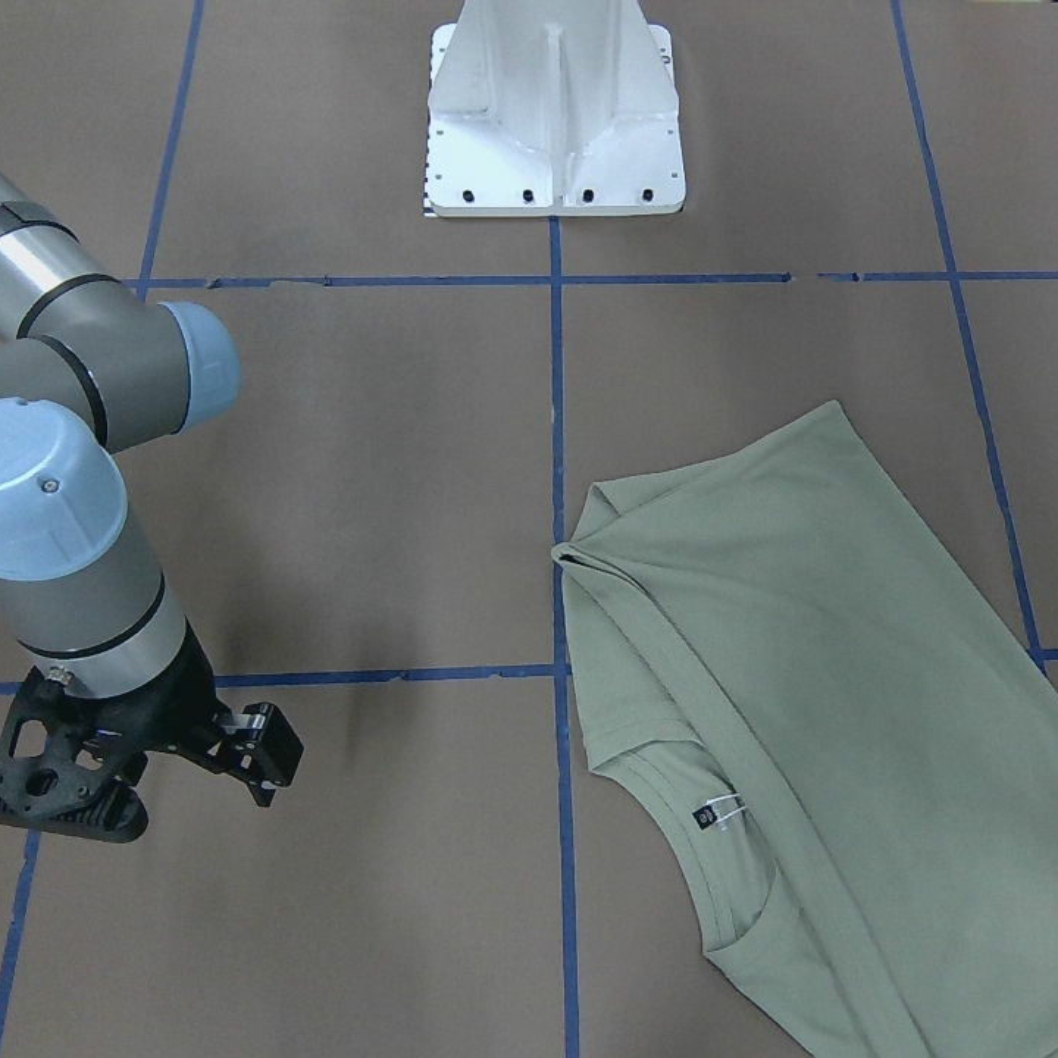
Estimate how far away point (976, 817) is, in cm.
78.5
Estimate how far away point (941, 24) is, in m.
1.184
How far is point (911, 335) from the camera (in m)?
0.994
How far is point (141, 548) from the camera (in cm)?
50.1
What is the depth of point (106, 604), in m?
0.488
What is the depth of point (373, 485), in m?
0.895
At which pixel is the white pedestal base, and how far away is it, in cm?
(537, 106), 97.6 cm
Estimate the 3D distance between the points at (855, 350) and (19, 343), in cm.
70.1
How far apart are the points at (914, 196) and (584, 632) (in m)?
0.599
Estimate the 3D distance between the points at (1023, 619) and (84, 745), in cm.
71.6
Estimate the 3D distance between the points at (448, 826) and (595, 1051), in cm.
19.2
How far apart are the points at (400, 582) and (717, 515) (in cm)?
27.7
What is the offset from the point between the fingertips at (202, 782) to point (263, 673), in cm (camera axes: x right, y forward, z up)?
-0.7, 13.4, 5.6
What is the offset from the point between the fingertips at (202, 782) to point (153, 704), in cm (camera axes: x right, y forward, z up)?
3.2, -13.7, 7.5
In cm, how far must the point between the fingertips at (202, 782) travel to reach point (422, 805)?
16.6
